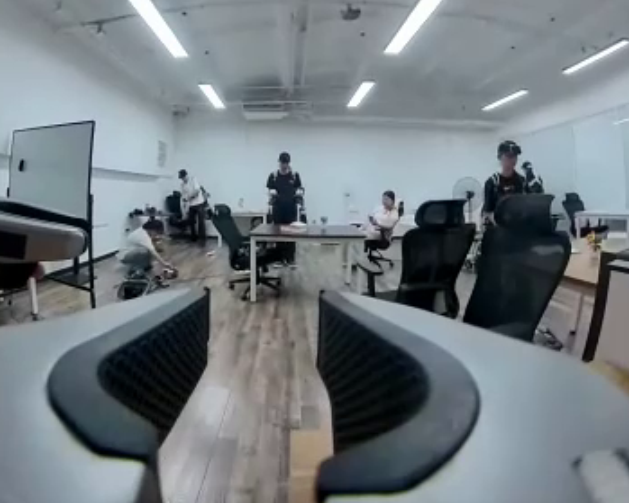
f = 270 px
how far away is the point at (x=273, y=255) from the camera in this shot
Reply in plain English.
Answer:
Estimated at 331 cm.
Which one is less deep in the scene, the point at (x=456, y=159) or the point at (x=364, y=238)? Reply in plain English.
Answer:
The point at (x=364, y=238) is closer to the camera.
From the camera's point of view, which is nearer: the point at (x=323, y=62) or the point at (x=35, y=190)? Reply in plain English.
Answer:
The point at (x=35, y=190) is closer to the camera.
Estimate, in the real 3D scene, the distance from the point at (x=323, y=62) to the point at (x=273, y=255). Reply in plain English.
Answer:
About 358 cm, straight-line.
distance camera the point at (x=47, y=150)
Reply in plain English.
Answer:
Depth: 157 cm.
Estimate depth: the point at (x=231, y=368). Reply in plain English.
Answer:
That's 189 cm.
